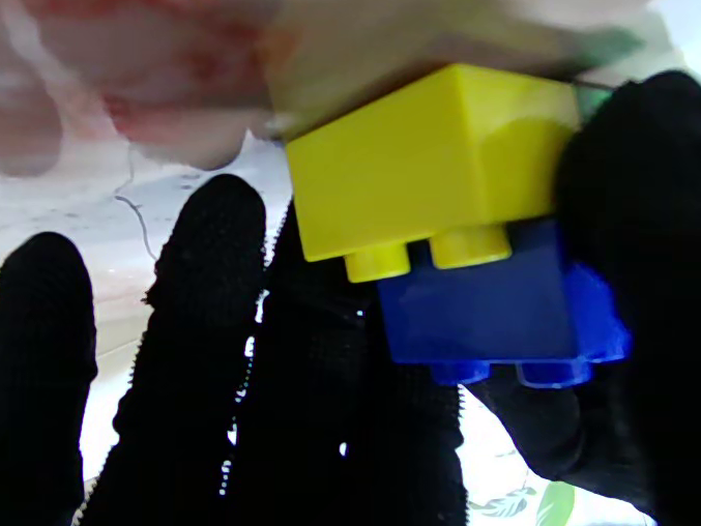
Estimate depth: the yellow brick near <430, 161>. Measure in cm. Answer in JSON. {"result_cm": 7.7}
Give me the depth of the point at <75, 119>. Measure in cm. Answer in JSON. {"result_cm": 6.1}
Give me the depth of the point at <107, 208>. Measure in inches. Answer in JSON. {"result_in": 4.0}
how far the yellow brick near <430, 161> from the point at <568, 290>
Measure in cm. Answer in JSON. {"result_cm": 2.5}
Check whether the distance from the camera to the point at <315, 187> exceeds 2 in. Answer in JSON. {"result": true}
